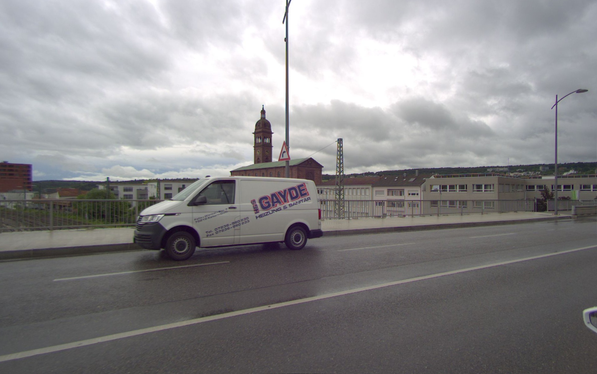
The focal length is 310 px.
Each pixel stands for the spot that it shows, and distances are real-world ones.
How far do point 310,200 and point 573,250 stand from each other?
6906 millimetres

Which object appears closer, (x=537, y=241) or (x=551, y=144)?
(x=537, y=241)

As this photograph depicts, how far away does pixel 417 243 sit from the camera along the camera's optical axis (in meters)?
8.75

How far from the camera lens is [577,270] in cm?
585

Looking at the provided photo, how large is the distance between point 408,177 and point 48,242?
76.0m

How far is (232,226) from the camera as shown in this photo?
293 inches

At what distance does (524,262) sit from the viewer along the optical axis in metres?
6.49

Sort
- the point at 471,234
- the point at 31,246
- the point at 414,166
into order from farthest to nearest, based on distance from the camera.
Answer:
the point at 414,166, the point at 471,234, the point at 31,246

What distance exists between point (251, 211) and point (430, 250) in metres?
4.55

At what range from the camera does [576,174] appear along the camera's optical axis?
69.8 meters

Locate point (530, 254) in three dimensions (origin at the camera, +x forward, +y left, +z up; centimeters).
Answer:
(720, -547, -153)

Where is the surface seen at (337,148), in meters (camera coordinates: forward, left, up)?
(35.25, -4.42, 4.28)

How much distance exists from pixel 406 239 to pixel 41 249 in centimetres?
992

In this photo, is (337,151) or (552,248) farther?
(337,151)

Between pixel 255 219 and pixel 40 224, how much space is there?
750 cm

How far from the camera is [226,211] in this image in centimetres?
738

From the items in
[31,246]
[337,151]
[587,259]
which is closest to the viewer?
[587,259]

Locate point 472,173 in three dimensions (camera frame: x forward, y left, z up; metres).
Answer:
(62.91, -35.71, 2.62)

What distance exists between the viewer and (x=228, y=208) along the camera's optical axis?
7.45m

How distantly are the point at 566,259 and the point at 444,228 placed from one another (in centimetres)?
622

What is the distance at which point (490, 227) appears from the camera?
1367 cm

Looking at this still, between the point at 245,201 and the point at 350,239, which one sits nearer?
the point at 245,201

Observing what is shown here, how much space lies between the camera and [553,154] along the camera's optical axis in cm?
2287
